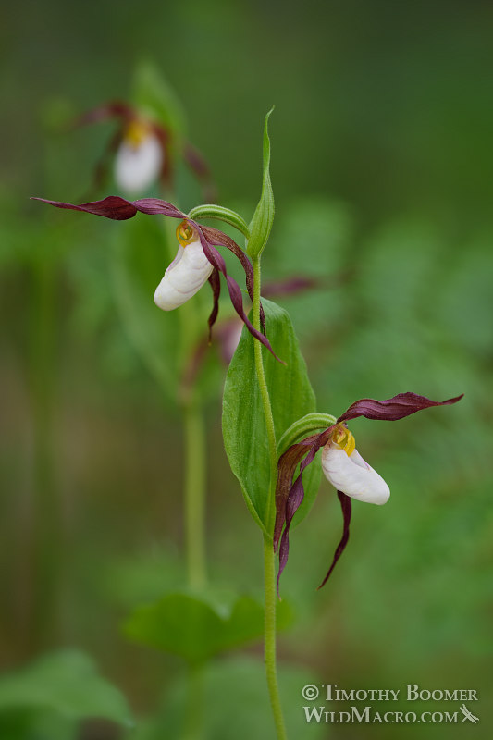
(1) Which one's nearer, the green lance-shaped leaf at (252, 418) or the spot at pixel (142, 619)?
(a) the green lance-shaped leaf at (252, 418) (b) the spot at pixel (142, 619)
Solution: (a)
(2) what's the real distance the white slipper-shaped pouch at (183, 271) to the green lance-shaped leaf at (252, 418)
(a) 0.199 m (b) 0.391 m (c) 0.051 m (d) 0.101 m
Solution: (c)
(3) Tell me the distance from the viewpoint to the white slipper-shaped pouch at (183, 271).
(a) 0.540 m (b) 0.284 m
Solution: (b)
